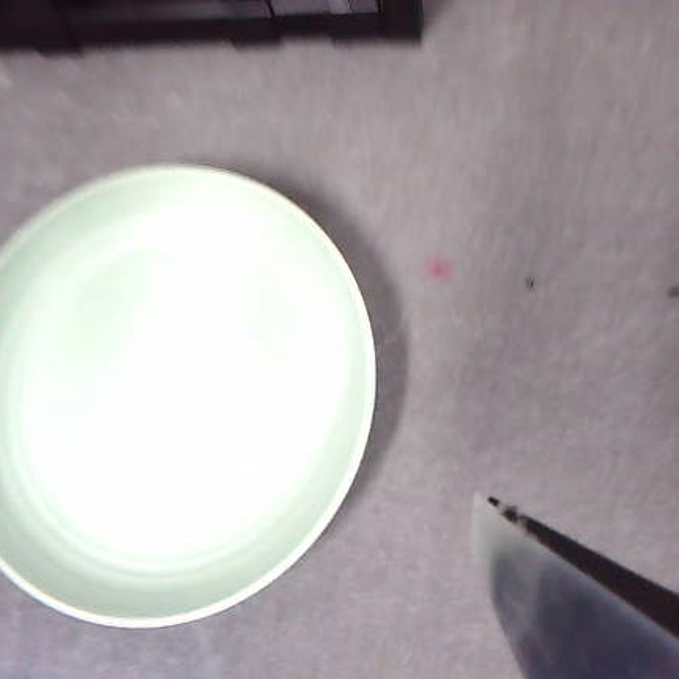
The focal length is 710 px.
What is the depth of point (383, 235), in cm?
31.6
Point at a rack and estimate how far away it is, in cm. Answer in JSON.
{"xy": [77, 24], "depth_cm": 36.6}
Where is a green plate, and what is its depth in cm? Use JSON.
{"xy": [158, 393], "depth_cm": 33.0}
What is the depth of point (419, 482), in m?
0.291
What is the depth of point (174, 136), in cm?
35.7
